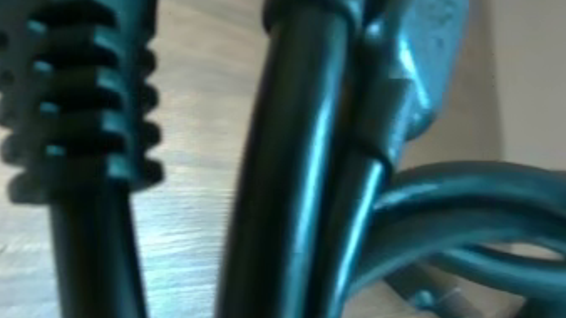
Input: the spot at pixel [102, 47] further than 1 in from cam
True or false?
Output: True
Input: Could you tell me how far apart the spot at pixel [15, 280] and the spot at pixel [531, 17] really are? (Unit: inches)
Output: 29.9
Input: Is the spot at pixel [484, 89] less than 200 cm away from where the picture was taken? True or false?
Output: True
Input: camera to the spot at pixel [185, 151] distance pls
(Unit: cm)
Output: 32.4
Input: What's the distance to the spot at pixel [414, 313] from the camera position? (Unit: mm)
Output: 534
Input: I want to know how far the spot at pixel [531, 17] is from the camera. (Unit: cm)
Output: 79.0
